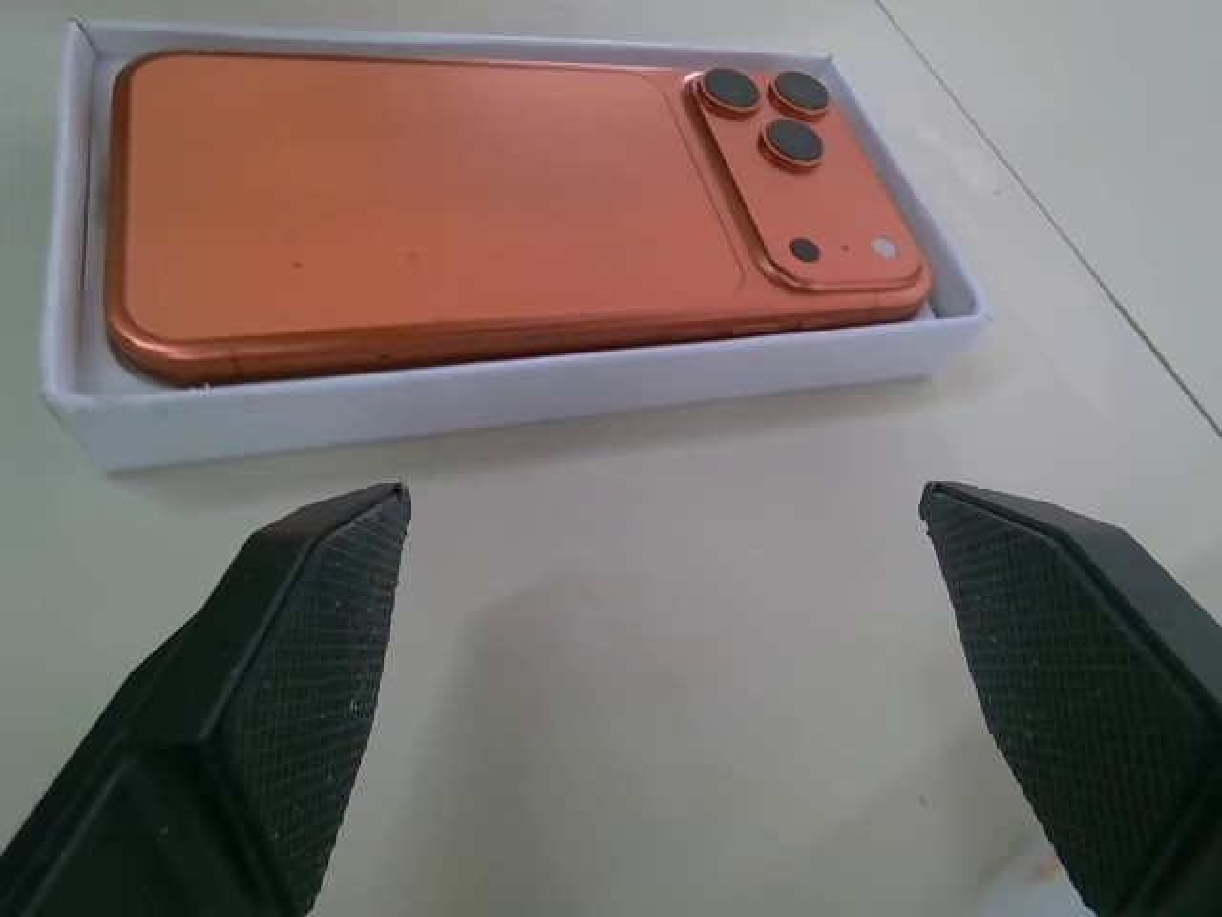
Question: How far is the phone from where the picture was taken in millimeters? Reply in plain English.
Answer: It's 175 mm away.

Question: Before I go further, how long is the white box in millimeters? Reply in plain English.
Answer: 185 mm.

